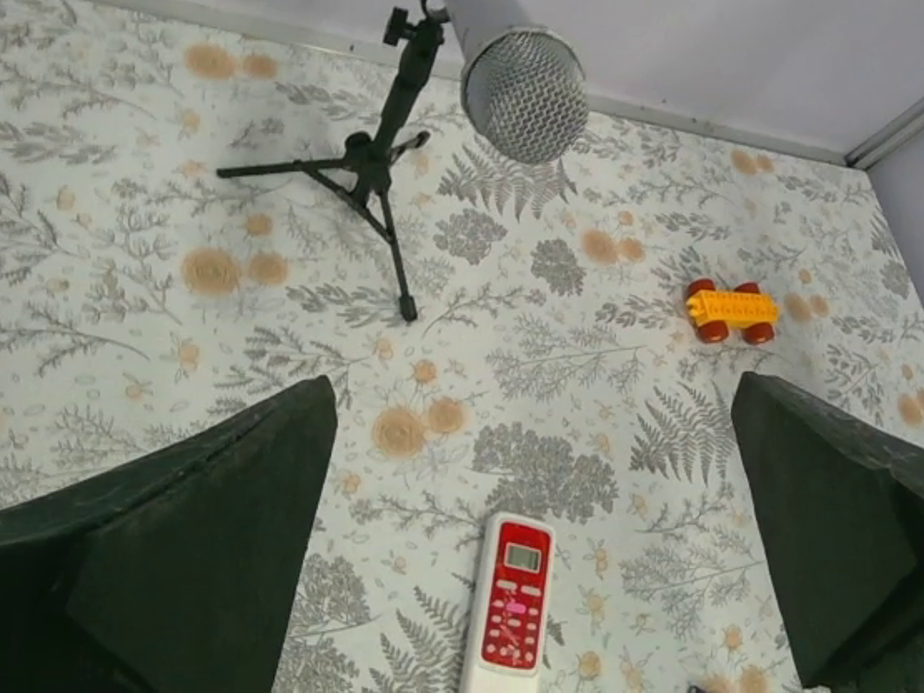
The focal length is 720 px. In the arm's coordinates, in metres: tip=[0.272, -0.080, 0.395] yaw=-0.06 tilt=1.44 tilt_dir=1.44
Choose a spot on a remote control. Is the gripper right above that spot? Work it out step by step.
Remote control: pixel (515, 555)
Where the gripper would land: (261, 620)
Gap right in the picture: about 0.164 m
Gap up in the picture: about 0.052 m
Picture right, in the arm's axes = (cos(yaw), sin(yaw)) = (cos(-0.06), sin(-0.06)) = (0.998, -0.060)
Picture up, in the arm's axes = (-sin(yaw), cos(yaw)) = (0.060, 0.998)
Move = gap right * picture right + gap up * picture up = 0.164 * (0.998, -0.060) + 0.052 * (0.060, 0.998) = (0.167, 0.042) m
New position = tip + move = (0.272, -0.080) + (0.167, 0.042) = (0.439, -0.038) m
Distance to move = sqrt(0.167^2 + 0.042^2) = 0.172 m
Lined up (within 0.02 m)? 0.172 >= 0.02, so no
